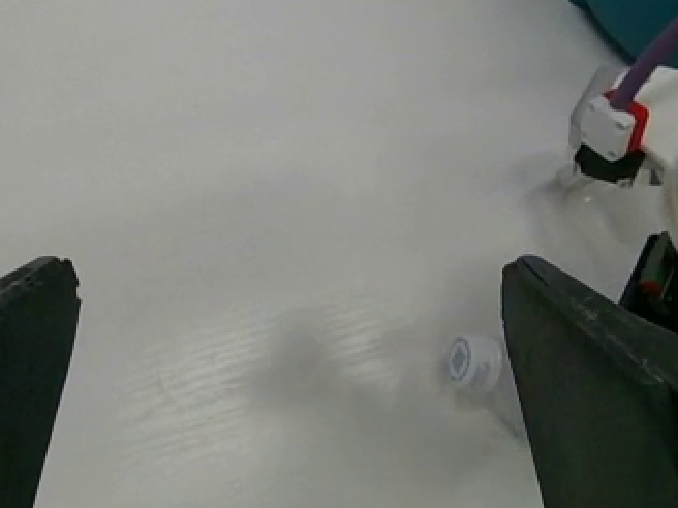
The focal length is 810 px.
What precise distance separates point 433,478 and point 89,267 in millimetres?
207

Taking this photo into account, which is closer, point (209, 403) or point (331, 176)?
point (209, 403)

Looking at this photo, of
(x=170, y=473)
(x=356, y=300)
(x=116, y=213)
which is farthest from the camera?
(x=356, y=300)

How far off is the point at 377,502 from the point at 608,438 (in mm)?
330

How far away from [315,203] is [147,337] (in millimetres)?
126

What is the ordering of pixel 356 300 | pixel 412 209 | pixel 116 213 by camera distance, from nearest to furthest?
pixel 116 213 < pixel 356 300 < pixel 412 209

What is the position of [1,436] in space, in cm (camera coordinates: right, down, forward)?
(-4.8, 2.6, 11.6)

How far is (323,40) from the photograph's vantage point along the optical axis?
1.684 feet

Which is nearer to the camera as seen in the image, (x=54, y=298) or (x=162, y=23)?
(x=54, y=298)

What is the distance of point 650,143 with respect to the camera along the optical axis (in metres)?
0.296

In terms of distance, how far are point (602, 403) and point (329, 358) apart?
334mm

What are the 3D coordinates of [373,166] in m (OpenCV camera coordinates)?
(0.020, -0.054, 0.492)

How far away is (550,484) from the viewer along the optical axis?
5.02 inches

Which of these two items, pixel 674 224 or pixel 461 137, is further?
pixel 461 137

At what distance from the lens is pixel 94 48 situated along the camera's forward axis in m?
0.442

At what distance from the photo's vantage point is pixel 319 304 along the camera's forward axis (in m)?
0.442

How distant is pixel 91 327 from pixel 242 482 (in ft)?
0.336

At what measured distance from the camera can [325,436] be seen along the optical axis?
417mm

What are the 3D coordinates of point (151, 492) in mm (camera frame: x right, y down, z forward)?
(-85, 107, 372)

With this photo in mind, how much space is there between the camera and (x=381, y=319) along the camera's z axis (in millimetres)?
455

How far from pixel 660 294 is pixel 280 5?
0.310 metres

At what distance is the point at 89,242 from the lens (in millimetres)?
401

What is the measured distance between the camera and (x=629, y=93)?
29.6cm
